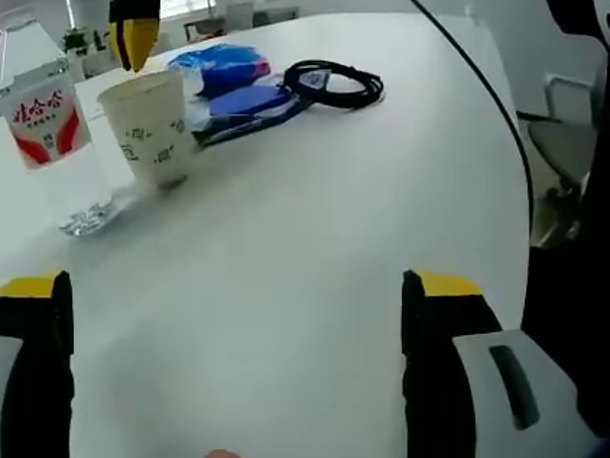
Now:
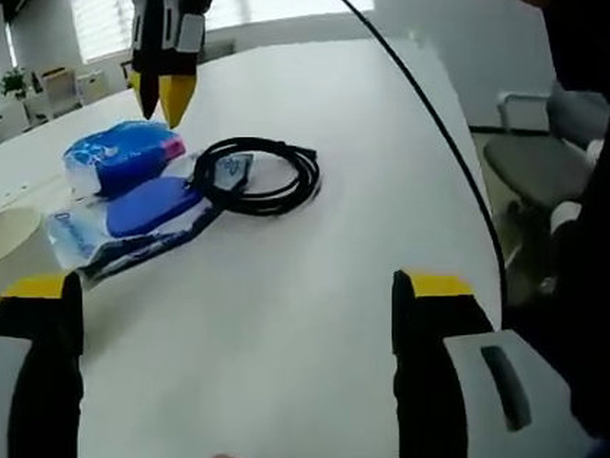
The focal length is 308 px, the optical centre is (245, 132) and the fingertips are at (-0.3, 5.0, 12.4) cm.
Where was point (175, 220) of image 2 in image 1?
[270, 110]
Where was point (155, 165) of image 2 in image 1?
[246, 78]
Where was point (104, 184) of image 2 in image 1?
[207, 84]
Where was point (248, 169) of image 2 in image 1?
[327, 80]
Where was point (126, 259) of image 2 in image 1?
[231, 131]
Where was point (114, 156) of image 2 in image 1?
[214, 66]
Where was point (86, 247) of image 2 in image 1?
[196, 123]
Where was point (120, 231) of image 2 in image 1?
[226, 113]
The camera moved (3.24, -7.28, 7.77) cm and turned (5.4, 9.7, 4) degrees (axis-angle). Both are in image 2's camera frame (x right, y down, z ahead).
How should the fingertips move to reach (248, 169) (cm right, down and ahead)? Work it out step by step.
Match in image 1: (327, 80)
Lens distortion: small
Corrected for the turn = (327, 80) rotated by (-5.4, -9.7, -4) degrees = (270, 107)
Shift in y = 107 − 169 = -62 px
Pixels from centre = 107 − 132 = -25 px
Depth = (focal length × move down − pixels from centre × move ahead) ÷ shift = (308 × (-7.28) − (-25) × 7.77) ÷ (-62) = (-2242.24 − (-194.25)) ÷ (-62) = -2047.99 ÷ (-62) = 33.0 cm
Right of the camera = (x − centre x) × depth ÷ focal length = (248 − 245) × 33.0 ÷ 308 = 0.3 cm
Down from the camera = (y − centre y) × depth ÷ focal length = (169 − 132) × 33.0 ÷ 308 = 4.0 cm
Offset = (right, down, depth) − fingertips = (0.3, 4.0, 33.0) − (-0.3, 5.0, 12.4) = (0.6, -1.0, 20.6) cm
If I closed now, would that point be between the fingertips? no
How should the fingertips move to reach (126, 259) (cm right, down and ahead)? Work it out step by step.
Match in image 1: (231, 131)
Lens distortion: too large to triangulate
Depth by eye ≈ 22.1 cm
Right of the camera ≈ -9.6 cm
Down from the camera ≈ 10.2 cm
Offset = (right, down, depth) − fingertips = (-9.6, 10.2, 22.1) − (-0.3, 5.0, 12.4) = (-9.3, 5.2, 9.7) cm
If I closed now, would that point be between the fingertips? no
